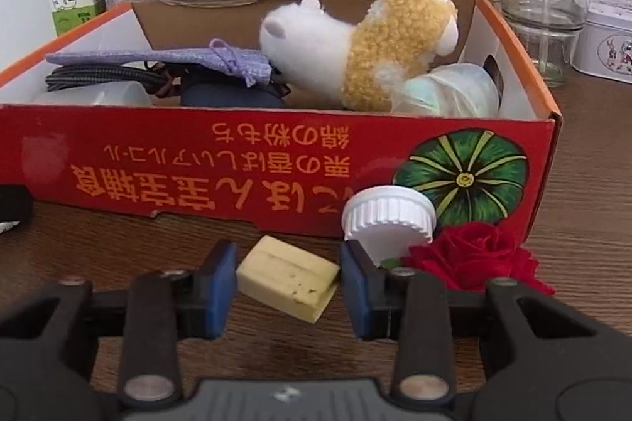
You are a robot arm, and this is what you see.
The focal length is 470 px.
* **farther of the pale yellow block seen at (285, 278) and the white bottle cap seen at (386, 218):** The white bottle cap
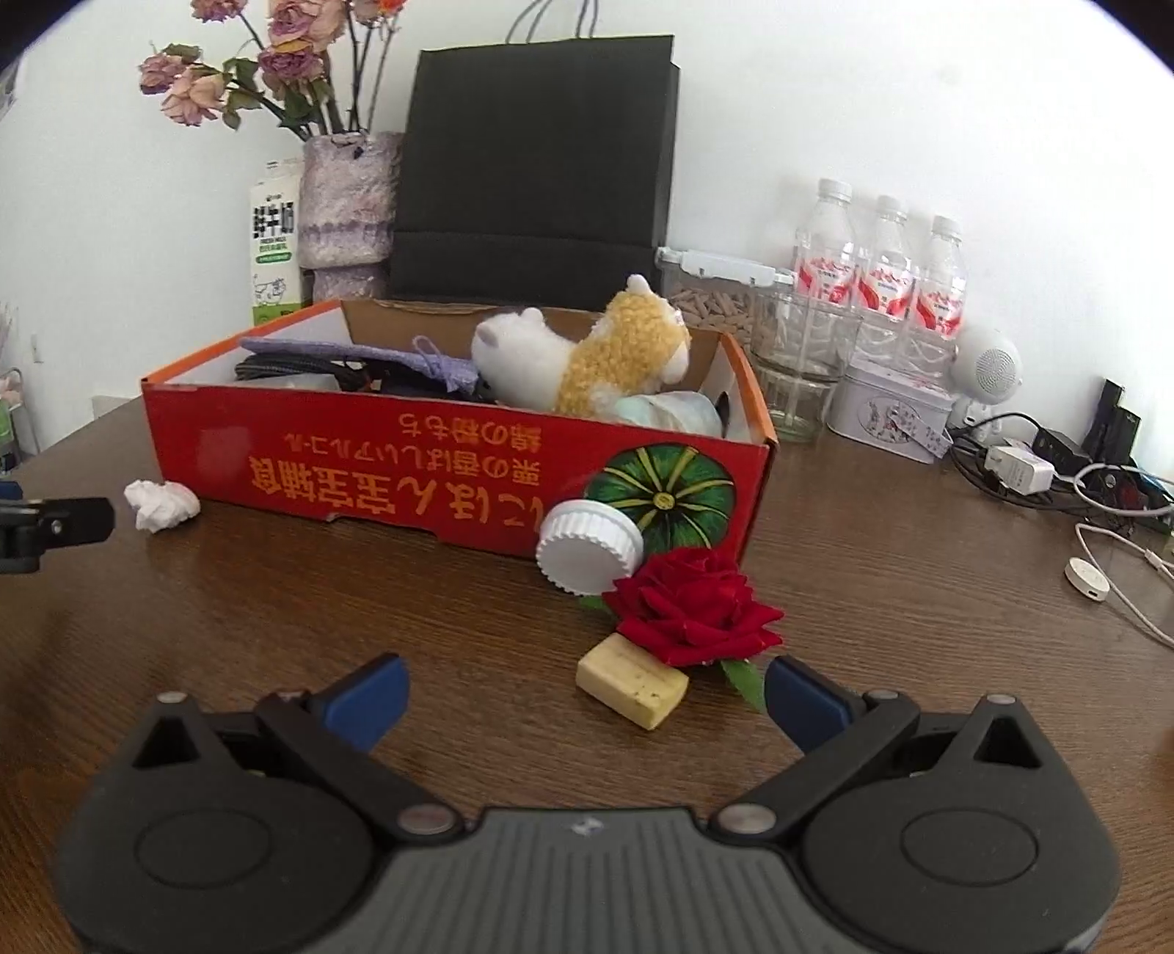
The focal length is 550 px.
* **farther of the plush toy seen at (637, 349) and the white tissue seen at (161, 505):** The plush toy
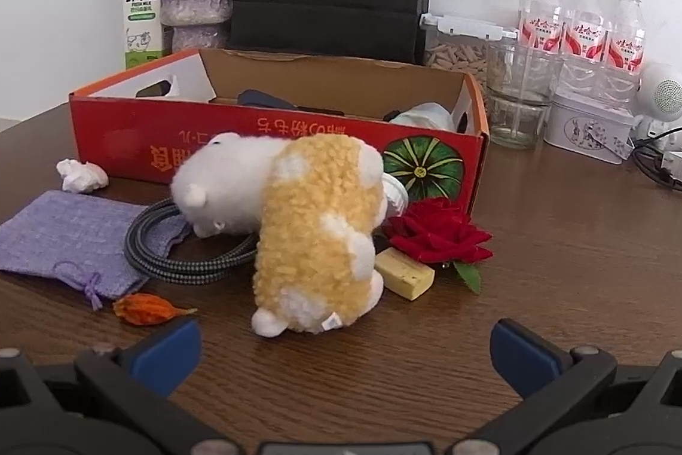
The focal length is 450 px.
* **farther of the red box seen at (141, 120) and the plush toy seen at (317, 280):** The red box
